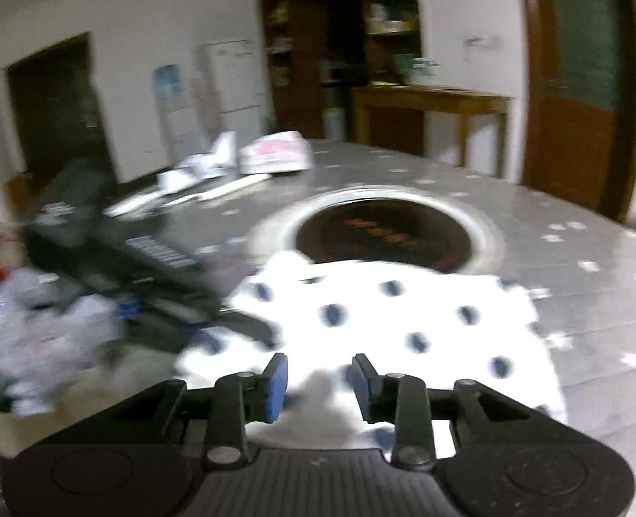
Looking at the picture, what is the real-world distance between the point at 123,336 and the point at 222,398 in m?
0.231

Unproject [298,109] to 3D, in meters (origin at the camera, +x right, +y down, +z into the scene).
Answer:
(-0.233, -1.809, 3.608)

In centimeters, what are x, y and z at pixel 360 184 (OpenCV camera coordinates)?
(7.2, -12.9, 54.5)

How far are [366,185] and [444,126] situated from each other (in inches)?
84.82

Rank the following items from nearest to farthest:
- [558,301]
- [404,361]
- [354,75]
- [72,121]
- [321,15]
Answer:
[404,361], [558,301], [72,121], [321,15], [354,75]

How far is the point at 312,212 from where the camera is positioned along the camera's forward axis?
462 mm

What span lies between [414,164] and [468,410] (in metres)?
0.640

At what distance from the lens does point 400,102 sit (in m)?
1.634

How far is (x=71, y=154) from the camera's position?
8.731 ft

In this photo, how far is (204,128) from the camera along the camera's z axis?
11.158 ft

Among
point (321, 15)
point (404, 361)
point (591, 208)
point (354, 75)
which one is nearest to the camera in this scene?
point (404, 361)

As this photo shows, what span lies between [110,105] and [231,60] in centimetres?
142.9

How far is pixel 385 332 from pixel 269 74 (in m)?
4.152

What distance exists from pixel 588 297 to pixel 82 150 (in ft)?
13.225

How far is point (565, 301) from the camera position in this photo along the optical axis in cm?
27.2

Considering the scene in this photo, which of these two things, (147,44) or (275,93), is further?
(275,93)

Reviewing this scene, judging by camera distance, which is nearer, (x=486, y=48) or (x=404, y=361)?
(x=404, y=361)

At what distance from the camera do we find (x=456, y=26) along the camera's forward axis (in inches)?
69.00

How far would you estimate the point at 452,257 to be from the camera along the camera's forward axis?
35.2 centimetres

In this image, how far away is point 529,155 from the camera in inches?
71.12

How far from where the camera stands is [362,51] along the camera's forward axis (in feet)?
10.674

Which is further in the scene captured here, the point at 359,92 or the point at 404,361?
the point at 359,92

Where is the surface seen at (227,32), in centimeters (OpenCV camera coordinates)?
(-95.9, -244.7, 273.6)
